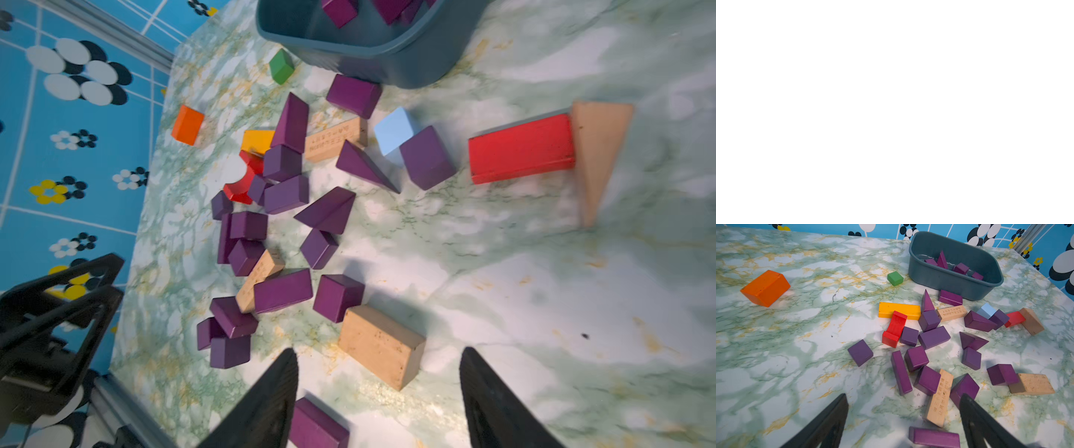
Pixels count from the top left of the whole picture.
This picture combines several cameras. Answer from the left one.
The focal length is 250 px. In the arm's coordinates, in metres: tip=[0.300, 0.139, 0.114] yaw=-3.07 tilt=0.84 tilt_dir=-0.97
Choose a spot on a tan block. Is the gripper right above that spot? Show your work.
Tan block: pixel (381, 345)
Spot straight below the gripper: (443, 324)
Error right in the image ~ -0.036 m
Error up in the image ~ -0.013 m
Image right, in the arm's axes = (cos(yaw), sin(yaw)) = (cos(-3.07), sin(-3.07)) = (-0.997, -0.072)
Image up, in the arm's axes = (-sin(yaw), cos(yaw)) = (0.072, -0.997)
Move = error right * image right + error up * image up = -0.036 * (-0.997, -0.072) + (-0.013) * (0.072, -0.997) = (0.035, 0.016) m
Target = tip + move = (0.300, 0.139) + (0.035, 0.016) = (0.335, 0.155) m
Length of the move = sqrt(0.035**2 + 0.016**2) = 0.038 m
Lined up (within 0.02 m)? 0.038 >= 0.02, so no
